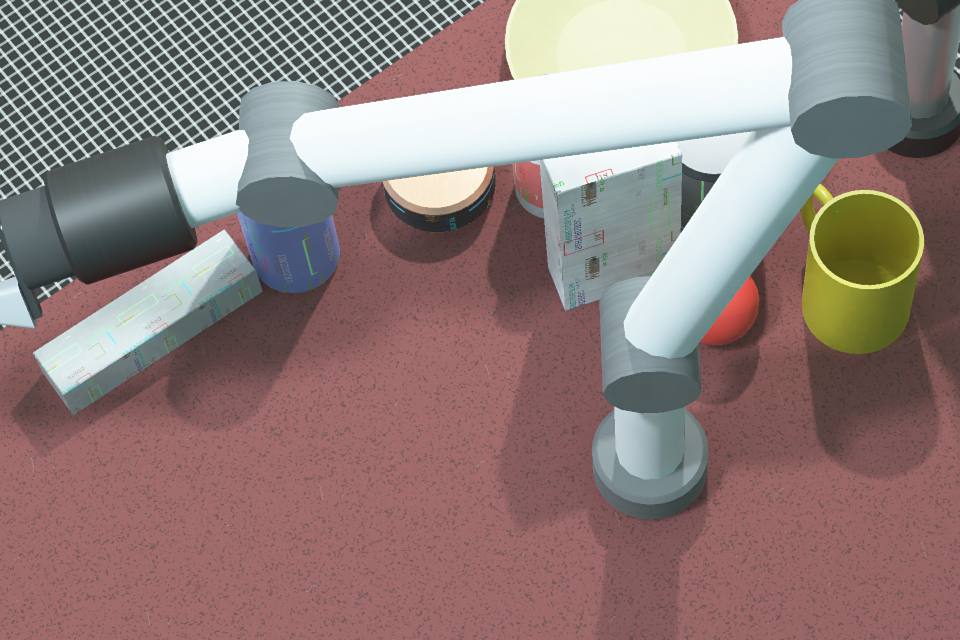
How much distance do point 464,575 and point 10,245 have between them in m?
0.428

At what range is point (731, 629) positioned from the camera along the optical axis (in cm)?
165.7

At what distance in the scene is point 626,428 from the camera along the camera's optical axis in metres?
1.614

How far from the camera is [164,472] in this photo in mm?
1738

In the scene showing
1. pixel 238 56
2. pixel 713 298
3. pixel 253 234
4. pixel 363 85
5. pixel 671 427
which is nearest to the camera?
pixel 713 298

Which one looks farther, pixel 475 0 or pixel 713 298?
pixel 475 0

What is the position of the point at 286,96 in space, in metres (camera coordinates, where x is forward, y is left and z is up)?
(1.457, 0.117, 0.135)

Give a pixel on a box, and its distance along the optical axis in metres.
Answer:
[609,217], 1.675 metres

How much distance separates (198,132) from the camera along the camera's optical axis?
2817 mm

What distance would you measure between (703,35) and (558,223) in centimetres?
28.1

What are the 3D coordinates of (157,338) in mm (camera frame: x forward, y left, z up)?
(1755, 234, -13)

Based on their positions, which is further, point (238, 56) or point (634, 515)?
point (238, 56)

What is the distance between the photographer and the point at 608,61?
1868 mm

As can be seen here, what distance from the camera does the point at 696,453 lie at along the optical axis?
168.0 centimetres

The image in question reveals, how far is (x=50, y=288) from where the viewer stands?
107.67 inches

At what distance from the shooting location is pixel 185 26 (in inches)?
113.64

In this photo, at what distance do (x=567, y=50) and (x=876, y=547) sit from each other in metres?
0.466

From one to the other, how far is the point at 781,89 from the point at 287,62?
1653mm
